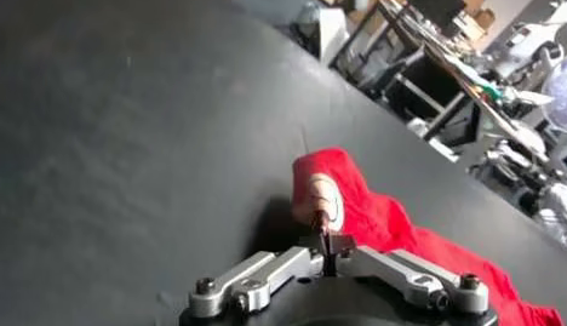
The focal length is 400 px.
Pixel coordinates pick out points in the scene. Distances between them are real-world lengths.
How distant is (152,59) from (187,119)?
0.065 m

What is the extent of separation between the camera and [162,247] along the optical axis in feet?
0.649

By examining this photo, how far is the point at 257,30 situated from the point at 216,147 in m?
0.270

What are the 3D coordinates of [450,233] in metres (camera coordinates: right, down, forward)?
(0.184, 0.077, 0.430)

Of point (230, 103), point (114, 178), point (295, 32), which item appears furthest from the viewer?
point (295, 32)

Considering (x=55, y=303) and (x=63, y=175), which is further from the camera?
(x=63, y=175)

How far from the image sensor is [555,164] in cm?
185.0

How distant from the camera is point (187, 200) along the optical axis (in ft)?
0.751

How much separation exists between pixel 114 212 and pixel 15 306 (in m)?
0.058

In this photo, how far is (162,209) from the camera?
0.214 meters

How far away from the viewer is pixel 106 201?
196mm

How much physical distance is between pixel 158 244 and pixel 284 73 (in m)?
0.303

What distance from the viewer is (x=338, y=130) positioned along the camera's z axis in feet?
1.441

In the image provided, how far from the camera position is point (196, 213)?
227 millimetres

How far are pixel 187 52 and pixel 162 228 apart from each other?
0.648 ft

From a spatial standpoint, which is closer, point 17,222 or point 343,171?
point 17,222

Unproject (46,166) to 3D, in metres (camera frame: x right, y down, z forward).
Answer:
(-0.109, 0.001, 0.189)

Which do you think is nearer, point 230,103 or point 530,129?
point 230,103

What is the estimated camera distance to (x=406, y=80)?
4.006m

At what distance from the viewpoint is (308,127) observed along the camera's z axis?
39.8cm

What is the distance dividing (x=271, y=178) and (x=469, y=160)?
5.659 ft

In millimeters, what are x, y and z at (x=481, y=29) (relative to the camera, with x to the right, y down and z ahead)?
(3172, -2129, 6063)

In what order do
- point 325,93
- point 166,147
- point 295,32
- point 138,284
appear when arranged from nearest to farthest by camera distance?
point 138,284 → point 166,147 → point 325,93 → point 295,32
